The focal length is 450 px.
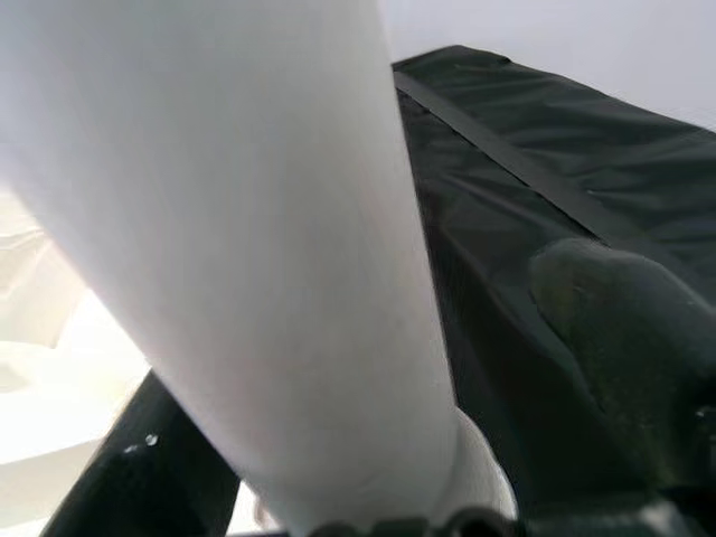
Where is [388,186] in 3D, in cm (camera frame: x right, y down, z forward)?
(0.4, -1.1, 6.4)

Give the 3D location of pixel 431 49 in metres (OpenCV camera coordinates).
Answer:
(0.074, -0.219, 0.464)

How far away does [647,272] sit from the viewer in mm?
76

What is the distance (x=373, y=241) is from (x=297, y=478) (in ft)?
0.12

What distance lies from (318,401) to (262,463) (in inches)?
0.54

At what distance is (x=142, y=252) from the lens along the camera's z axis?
0.06m

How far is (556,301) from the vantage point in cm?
8.6

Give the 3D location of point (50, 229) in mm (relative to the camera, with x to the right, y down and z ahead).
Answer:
(-42, -5, 61)

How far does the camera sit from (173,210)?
5.5 cm

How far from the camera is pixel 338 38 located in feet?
0.18

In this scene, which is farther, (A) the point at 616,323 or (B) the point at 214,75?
(A) the point at 616,323

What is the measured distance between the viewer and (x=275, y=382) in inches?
2.57

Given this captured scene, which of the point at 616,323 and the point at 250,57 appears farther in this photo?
the point at 616,323

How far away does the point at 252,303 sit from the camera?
0.06 m

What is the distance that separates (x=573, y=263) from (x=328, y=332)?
1.97 inches

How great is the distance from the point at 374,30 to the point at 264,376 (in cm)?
5.0

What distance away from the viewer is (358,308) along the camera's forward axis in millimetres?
64

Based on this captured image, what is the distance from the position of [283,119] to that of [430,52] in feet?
1.52

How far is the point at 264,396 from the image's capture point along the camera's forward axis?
0.07m

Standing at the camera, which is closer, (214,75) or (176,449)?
(214,75)
